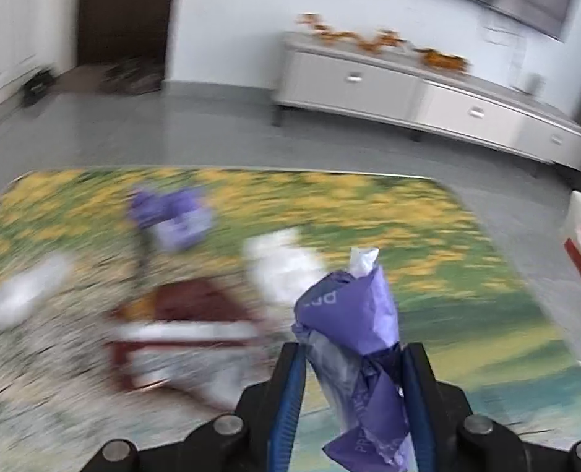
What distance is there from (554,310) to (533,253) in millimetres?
301

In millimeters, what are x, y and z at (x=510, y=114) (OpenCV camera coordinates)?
(1098, -643, 1636)

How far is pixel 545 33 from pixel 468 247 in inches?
79.07

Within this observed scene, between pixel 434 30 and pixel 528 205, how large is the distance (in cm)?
102.5

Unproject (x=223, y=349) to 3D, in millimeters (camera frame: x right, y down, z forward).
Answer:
(-45, 72, 234)

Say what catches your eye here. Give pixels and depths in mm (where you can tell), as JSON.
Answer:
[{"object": "clear plastic wad", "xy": [19, 294]}, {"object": "crumpled purple wrapper", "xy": [361, 363], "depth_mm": 101}]

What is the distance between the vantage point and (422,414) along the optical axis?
0.251 feet

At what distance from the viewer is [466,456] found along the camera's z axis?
0.06 m

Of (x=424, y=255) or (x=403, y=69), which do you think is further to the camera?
(x=403, y=69)

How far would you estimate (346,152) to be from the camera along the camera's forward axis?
5.352 feet

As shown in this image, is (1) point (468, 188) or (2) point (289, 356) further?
(1) point (468, 188)

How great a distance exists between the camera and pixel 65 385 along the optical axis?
0.712 feet

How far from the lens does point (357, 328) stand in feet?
0.34

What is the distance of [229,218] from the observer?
0.39 metres

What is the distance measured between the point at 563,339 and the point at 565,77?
7.484 feet

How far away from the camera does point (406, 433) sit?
0.09m

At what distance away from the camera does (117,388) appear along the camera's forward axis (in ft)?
0.74

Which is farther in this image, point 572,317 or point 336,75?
point 336,75
